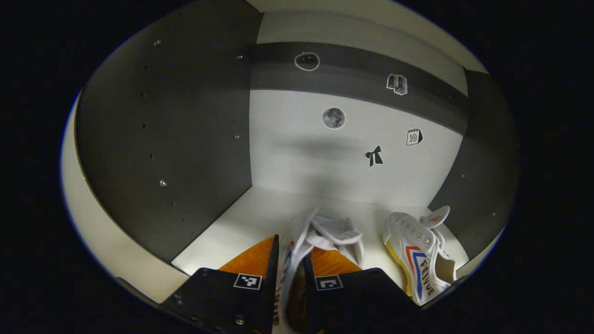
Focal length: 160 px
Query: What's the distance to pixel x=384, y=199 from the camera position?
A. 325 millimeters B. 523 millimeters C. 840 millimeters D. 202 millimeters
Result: A
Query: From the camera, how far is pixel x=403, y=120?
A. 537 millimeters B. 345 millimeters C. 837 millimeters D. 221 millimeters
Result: D
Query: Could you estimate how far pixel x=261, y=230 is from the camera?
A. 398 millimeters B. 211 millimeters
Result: B
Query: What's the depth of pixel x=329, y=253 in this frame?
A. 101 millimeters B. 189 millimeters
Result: A
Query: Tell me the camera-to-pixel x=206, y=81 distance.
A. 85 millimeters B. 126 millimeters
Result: B
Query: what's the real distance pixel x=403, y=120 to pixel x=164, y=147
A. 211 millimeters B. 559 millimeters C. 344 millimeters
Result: C
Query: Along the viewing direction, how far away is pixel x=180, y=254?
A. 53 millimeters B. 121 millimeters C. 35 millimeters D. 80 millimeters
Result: B
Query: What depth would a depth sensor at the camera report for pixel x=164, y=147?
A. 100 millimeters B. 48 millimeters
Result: A
